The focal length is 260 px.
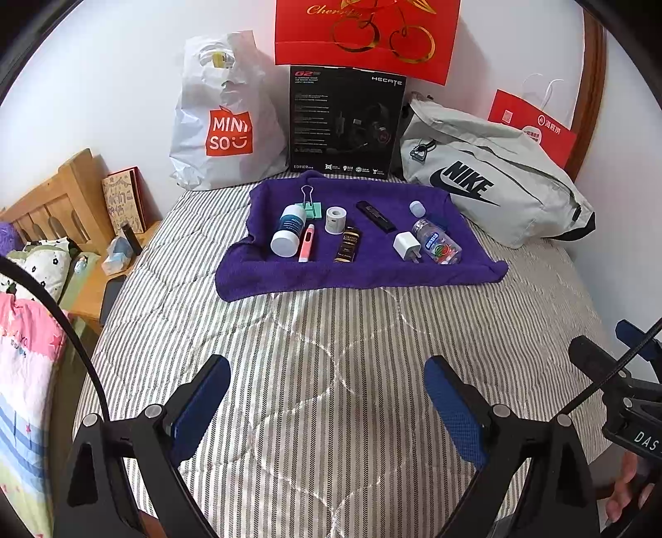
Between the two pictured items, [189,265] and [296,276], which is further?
[189,265]

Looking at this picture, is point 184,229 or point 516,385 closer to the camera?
point 516,385

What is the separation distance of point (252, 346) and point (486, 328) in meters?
0.289

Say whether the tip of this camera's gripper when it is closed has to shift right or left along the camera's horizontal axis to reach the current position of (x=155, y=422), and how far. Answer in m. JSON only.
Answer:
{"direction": "left", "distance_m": 0.055}

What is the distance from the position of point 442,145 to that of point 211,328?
0.504 meters

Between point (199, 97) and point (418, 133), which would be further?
point (418, 133)

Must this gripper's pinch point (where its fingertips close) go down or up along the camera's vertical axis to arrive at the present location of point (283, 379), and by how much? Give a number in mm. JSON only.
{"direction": "down", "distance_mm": 56}

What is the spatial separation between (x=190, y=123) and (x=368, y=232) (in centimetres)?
37.5

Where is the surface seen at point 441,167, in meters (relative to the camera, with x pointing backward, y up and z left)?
(-0.406, 0.225, -0.215)

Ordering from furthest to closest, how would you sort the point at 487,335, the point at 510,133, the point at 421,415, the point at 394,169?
the point at 394,169 → the point at 510,133 → the point at 487,335 → the point at 421,415

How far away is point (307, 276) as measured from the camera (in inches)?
11.40

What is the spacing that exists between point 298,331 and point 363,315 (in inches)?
3.02

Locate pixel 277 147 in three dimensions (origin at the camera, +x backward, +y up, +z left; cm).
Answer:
(-43.8, 27.4, 9.9)

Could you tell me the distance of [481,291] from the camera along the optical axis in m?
0.319

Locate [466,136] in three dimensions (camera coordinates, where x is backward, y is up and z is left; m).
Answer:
(-0.365, 0.285, -0.264)

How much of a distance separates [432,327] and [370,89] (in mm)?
409

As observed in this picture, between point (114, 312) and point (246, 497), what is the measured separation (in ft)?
0.975

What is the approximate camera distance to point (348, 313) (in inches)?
11.45

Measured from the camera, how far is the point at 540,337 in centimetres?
27.2

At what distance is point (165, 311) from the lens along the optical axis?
278 millimetres

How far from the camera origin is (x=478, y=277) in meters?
0.301

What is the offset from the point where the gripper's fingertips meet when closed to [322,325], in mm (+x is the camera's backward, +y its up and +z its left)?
(-149, -8, 5)

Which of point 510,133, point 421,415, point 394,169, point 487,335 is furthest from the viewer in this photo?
point 394,169

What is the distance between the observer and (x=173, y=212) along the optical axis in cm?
40.9

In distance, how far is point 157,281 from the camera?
0.307 m

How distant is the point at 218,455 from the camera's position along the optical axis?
18.2 centimetres

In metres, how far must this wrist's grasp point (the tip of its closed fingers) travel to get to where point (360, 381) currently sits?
0.127
